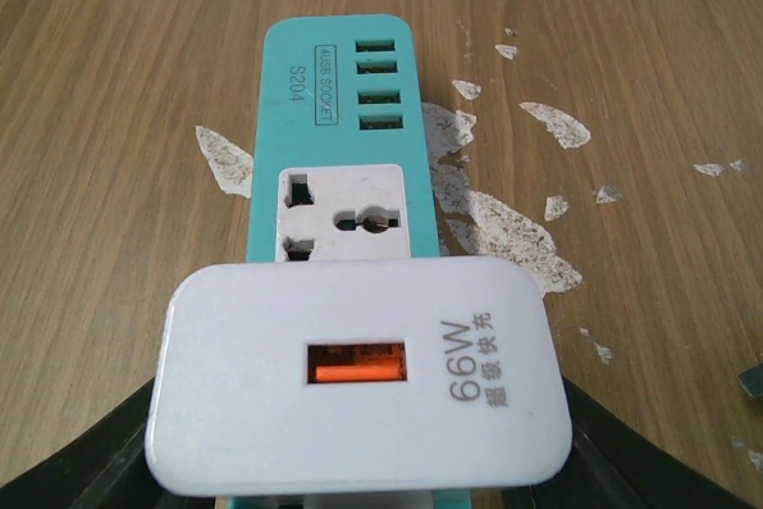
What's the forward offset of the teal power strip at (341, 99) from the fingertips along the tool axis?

7.7 centimetres.

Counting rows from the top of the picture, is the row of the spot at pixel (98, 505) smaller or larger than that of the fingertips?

Larger.

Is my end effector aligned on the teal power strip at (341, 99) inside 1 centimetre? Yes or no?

No.

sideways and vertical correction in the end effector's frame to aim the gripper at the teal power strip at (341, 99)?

Left 0.5 centimetres; up 3.3 centimetres.

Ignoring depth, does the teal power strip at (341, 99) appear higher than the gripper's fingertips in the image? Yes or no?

Yes.

